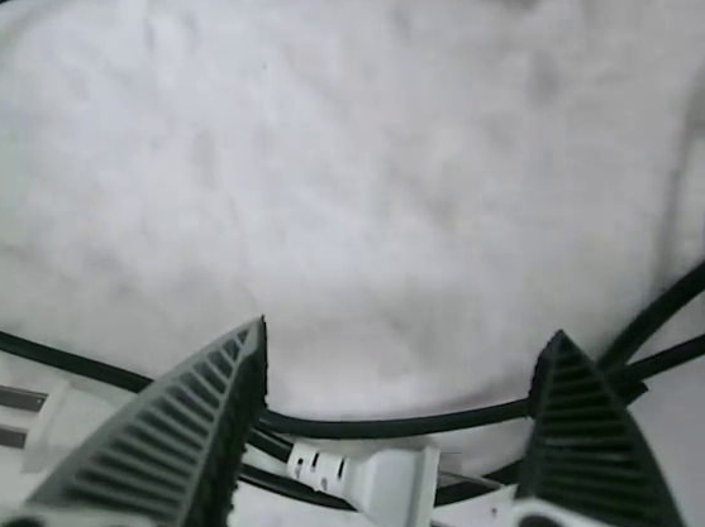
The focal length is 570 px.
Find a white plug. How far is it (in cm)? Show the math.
Location: (391, 483)
Endpoints: (312, 487), (435, 490)
Apparent size = √((435 - 312)² + (490 - 487)²) = 123 px
Actual size ≈ 3.1 cm
Distance from the camera = focal length · actual size / apparent size = 570 · 3.1 / 123 = 14.4 cm
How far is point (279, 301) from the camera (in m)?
0.147
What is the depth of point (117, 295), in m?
0.152
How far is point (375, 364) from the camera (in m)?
0.147
